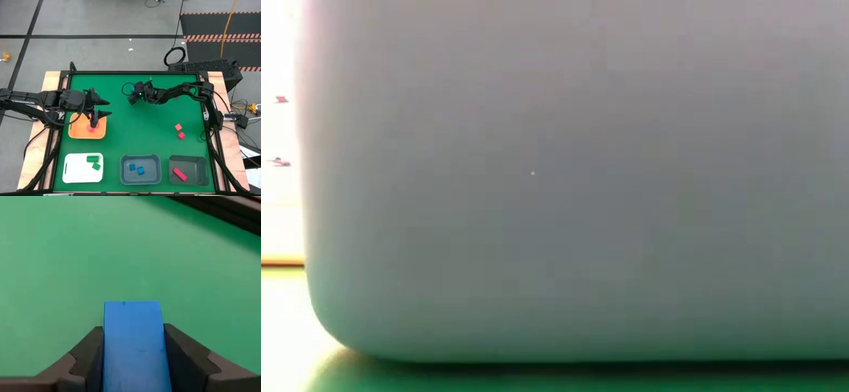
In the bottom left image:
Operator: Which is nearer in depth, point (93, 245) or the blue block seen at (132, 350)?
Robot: the blue block seen at (132, 350)
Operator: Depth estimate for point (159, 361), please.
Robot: 0.094 metres
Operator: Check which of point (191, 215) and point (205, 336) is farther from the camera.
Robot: point (191, 215)
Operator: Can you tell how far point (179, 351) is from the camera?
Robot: 0.080 metres
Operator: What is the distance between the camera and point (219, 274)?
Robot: 0.133 metres
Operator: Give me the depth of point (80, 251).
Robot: 0.138 metres
